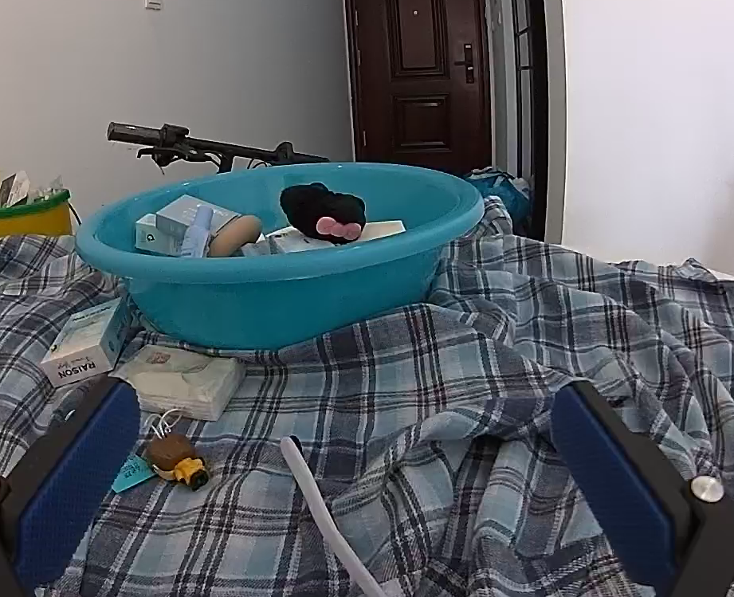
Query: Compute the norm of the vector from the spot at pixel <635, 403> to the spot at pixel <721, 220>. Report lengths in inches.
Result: 67.1 in
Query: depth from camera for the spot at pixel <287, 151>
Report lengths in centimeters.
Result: 100.9 cm
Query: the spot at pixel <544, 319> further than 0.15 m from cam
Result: Yep
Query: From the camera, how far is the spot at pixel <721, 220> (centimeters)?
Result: 143.6 cm
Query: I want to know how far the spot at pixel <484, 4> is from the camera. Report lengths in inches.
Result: 137.8 in
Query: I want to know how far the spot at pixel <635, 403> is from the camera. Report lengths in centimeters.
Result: 22.7 cm
